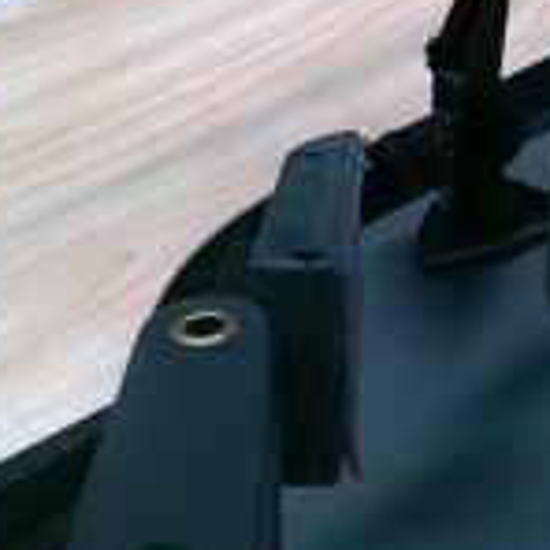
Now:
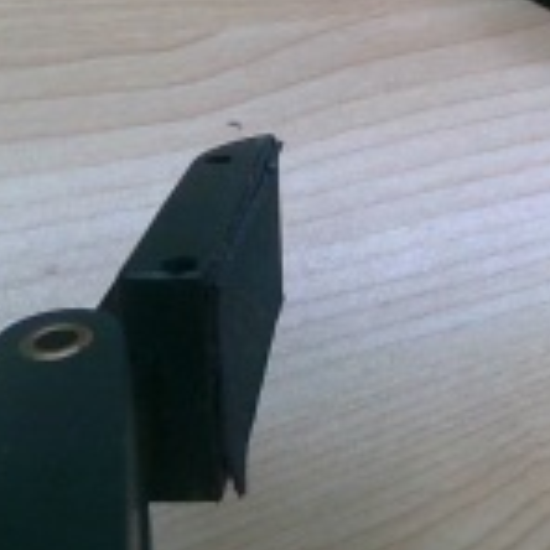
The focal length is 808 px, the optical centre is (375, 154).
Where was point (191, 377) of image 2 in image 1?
on the gripper
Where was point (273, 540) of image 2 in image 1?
out of view
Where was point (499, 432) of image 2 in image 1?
out of view
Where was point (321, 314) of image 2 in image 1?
out of view
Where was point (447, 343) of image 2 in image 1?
out of view
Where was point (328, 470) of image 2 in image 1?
out of view
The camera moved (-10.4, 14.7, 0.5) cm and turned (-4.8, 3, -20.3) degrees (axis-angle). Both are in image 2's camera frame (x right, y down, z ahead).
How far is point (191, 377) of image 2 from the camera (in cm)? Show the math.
Same point in image 1: it moves with the camera, so can't triangulate
Depth by eye ≈ 7.3 cm
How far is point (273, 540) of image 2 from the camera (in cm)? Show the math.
Same point in image 1: out of view, so can't triangulate
Depth by eye ≈ 12.8 cm
